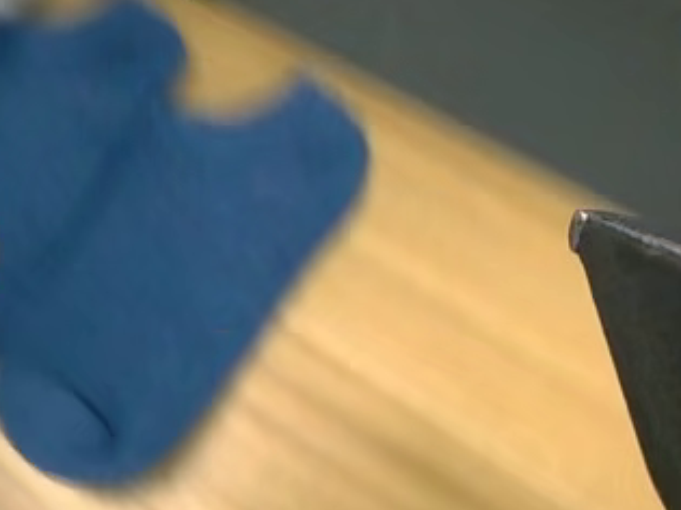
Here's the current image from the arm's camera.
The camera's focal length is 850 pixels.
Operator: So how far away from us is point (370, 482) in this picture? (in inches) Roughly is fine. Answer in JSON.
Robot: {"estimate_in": 11}
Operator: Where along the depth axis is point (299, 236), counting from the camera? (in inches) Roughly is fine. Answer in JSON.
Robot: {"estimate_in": 12}
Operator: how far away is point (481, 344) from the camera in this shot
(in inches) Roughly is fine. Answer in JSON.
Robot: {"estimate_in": 12}
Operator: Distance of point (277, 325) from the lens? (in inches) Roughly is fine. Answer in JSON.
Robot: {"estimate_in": 12}
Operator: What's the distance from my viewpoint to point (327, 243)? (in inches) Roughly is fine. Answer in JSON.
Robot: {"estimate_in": 12}
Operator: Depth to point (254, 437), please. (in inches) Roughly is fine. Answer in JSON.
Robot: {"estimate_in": 11}
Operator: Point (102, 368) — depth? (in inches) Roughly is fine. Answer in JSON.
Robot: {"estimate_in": 11}
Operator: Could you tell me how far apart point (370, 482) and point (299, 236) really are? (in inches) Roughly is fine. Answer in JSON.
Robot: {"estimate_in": 3}
